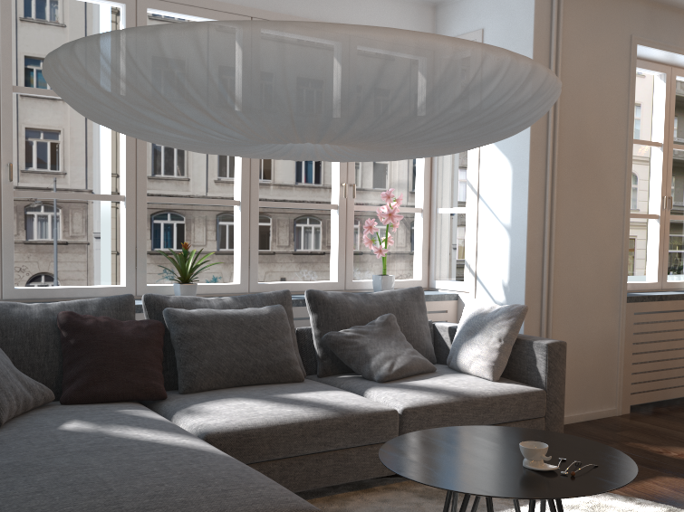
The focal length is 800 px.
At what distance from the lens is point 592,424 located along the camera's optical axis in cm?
506

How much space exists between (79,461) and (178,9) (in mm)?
2856

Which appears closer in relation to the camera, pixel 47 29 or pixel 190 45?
pixel 190 45

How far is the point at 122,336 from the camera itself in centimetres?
371

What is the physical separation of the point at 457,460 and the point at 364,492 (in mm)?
1197

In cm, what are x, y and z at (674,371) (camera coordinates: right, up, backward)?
(239, -83, -564)

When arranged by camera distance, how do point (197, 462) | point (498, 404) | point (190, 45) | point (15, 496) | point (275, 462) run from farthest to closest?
point (498, 404) → point (275, 462) → point (197, 462) → point (15, 496) → point (190, 45)

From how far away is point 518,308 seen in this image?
4.31 m

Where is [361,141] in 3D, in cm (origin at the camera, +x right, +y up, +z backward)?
(5, 30, -213)

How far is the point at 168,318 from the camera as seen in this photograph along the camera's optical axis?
390 cm

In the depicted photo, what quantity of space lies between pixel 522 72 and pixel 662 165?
14.4 feet

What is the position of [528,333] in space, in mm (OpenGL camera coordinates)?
(1146, -476, -4856)

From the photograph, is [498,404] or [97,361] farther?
[498,404]

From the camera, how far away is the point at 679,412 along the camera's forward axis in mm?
5452

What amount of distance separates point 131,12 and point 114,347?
193 cm

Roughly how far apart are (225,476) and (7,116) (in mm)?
2536

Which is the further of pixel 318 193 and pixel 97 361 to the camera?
pixel 318 193

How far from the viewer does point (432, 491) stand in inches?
145

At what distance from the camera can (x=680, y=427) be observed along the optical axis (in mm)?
5005

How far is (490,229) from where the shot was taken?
201 inches

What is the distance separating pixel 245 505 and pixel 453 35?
3.96m

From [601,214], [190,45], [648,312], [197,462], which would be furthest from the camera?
[648,312]

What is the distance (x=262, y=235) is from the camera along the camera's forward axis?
5400 cm
